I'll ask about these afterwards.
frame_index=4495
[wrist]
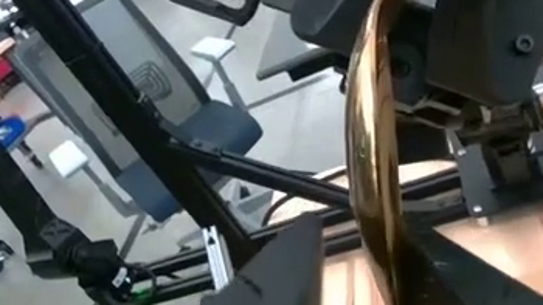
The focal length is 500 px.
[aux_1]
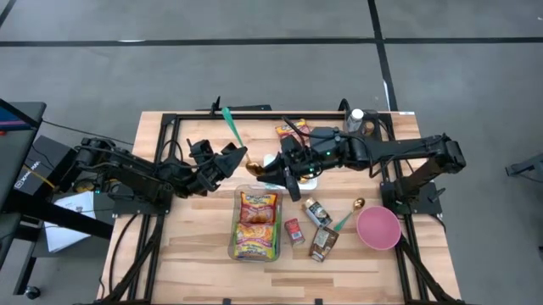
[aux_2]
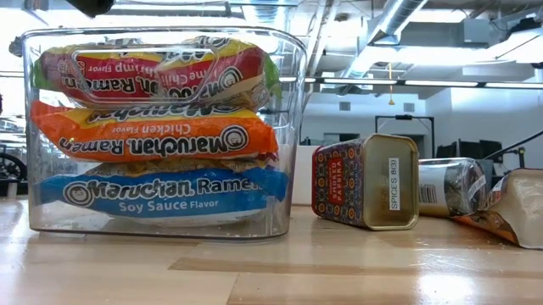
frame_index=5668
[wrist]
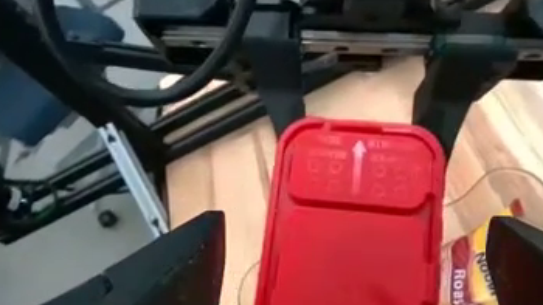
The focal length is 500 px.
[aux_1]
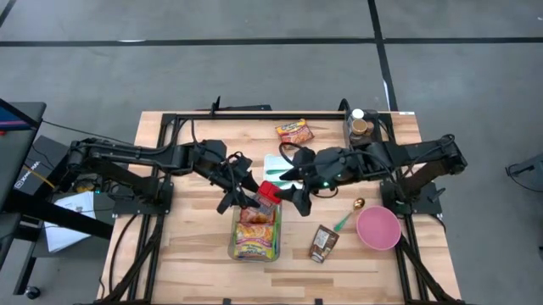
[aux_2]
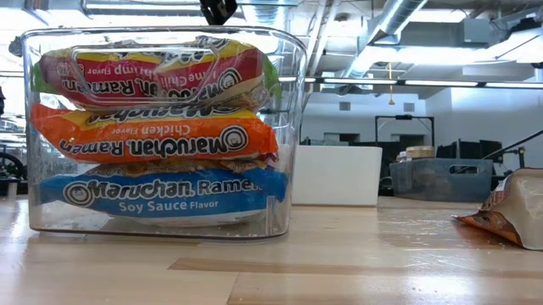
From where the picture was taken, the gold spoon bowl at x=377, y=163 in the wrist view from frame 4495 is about 9 cm away.
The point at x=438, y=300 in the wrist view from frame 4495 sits 8 cm from the camera.
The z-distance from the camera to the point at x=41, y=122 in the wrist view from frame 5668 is 167 cm.
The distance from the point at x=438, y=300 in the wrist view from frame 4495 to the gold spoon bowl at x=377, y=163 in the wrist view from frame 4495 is 3 cm.
